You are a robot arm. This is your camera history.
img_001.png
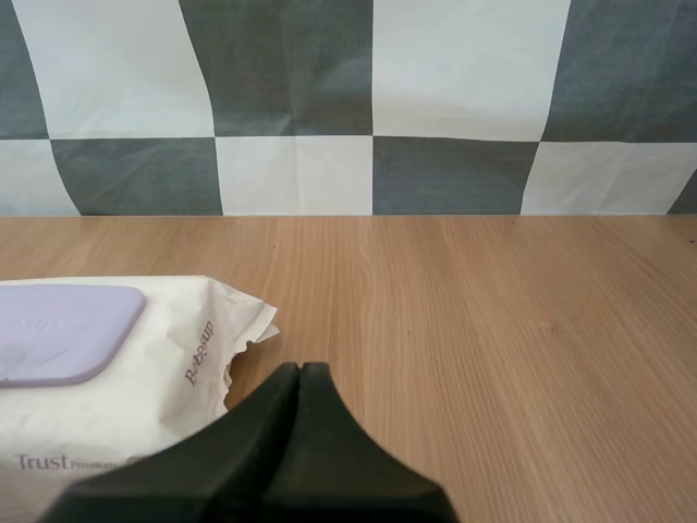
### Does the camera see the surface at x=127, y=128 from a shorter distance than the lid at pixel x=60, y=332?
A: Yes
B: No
B: No

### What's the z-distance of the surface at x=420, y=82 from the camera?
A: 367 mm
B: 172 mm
A: 367 mm

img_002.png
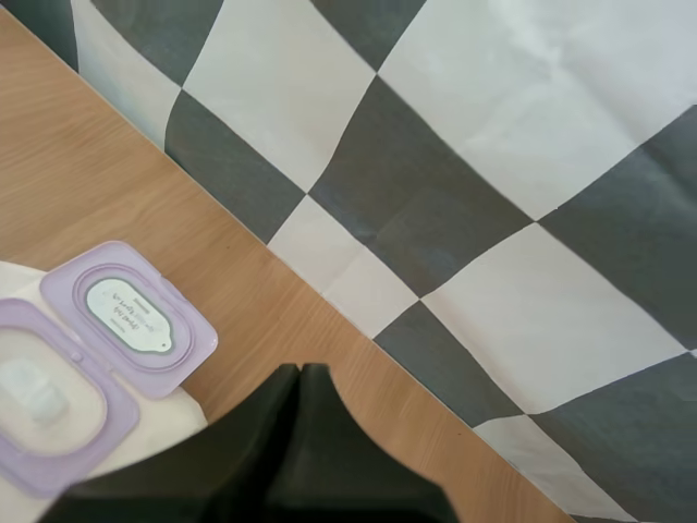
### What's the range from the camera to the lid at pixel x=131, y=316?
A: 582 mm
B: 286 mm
B: 286 mm

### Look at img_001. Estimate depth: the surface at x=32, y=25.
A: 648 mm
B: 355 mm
B: 355 mm

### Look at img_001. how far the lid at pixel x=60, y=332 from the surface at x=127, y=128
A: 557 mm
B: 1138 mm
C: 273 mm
C: 273 mm

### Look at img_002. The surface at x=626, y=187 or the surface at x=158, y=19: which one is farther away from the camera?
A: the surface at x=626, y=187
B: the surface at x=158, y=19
B: the surface at x=158, y=19

